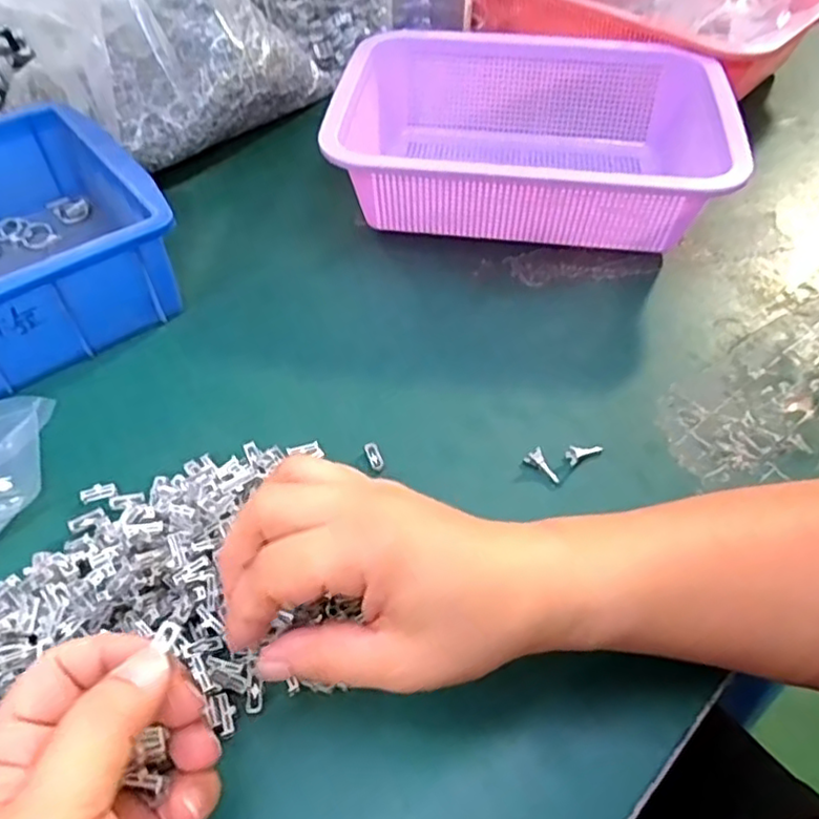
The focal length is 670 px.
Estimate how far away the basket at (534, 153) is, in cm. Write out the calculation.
Opposite edges: (318, 129), (753, 162)
True size ≈ 31.6 cm
Size in the image = √((753 - 318)² + (162 - 129)²) = 436 px
Distance from the camera = focal length × true size / size in the image = 670 × 31.6 / 436 = 48.6 cm
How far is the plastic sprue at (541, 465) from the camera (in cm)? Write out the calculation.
Opposite edges: (535, 448), (558, 484)
True size ≈ 2.2 cm
Size in the image = √((558 - 535)² + (484 - 448)²) = 43 px
Distance from the camera = focal length × true size / size in the image = 670 × 2.2 / 43 = 34.3 cm
